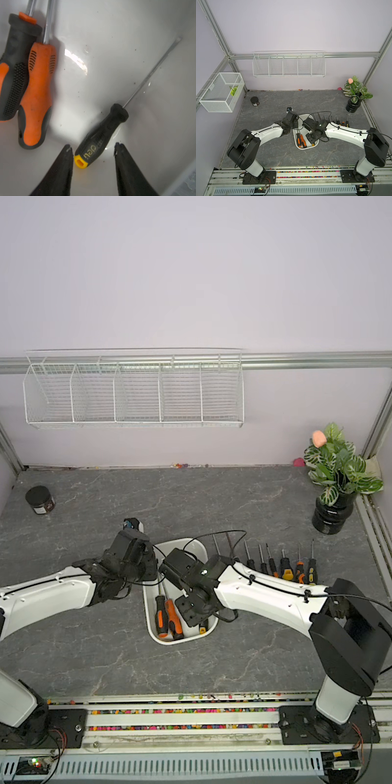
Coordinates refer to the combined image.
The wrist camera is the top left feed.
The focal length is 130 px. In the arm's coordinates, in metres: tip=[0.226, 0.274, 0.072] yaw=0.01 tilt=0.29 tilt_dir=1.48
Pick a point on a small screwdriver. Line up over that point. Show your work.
Small screwdriver: pixel (100, 136)
Spot straight below the gripper: (92, 119)
Error right in the image ≈ 0.008 m
Error up in the image ≈ -0.009 m
Image right, in the arm's axes = (cos(yaw), sin(yaw)) = (cos(0.01), sin(0.01)) = (1.000, 0.010)
Image up, in the arm's axes = (-sin(yaw), cos(yaw)) = (-0.010, 1.000)
Move = error right · image right + error up · image up = 0.008 · (1.000, 0.010) + (-0.009) · (-0.010, 1.000) = (0.008, -0.009) m
New position = tip + move = (0.226, 0.274) + (0.008, -0.009) = (0.234, 0.265) m
Distance to move = √(0.008² + (-0.009)²) = 0.012 m
Lined up before moving (within 0.02 m)? 0.012 < 0.02, so yes
